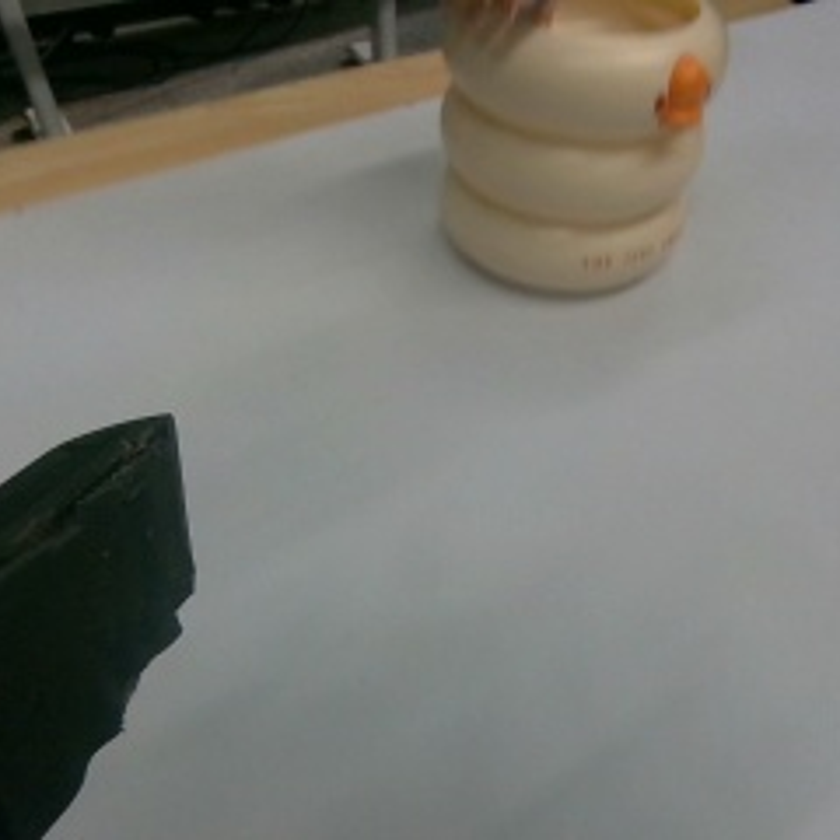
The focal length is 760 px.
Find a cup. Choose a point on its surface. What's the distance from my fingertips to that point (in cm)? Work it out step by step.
Where the fingertips would meet: at (554, 471), depth ≈ 11.4 cm
Cup: at (575, 148), depth ≈ 25.9 cm
Ahead = object depth - fingertip depth = 25.9 - 11.4 = 14.5 cm
Right of the fingertips ≈ 2.0 cm
Down from the fingertips ≈ -10.0 cm
Straight-line distance = sqrt(ahead^2 + right^2 + down^2) = sqrt(14.5^2 + 2.0^2 + (-10.0)^2) = 17.7 cm
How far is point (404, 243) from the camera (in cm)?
32.5
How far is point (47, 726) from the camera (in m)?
0.063
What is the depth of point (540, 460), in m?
0.248
